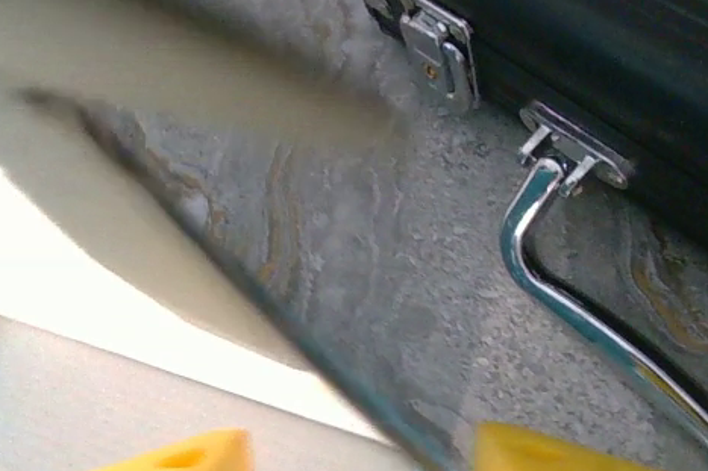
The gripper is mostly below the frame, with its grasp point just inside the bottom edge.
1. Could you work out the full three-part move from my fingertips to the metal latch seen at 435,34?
right: 22 mm / up: 51 mm / forward: 103 mm
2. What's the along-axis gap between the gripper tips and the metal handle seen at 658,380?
50 mm
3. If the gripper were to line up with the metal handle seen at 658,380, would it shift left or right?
right
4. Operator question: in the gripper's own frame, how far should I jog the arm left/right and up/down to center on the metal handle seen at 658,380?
right: 77 mm / down: 27 mm
